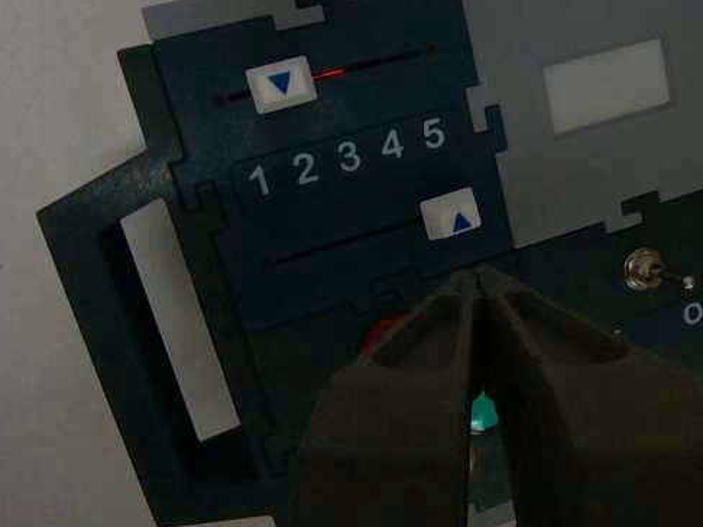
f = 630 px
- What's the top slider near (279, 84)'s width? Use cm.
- about 1.8cm
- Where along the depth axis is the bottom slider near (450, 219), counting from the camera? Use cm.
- about 20.8cm
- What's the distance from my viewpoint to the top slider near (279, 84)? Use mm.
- about 186mm
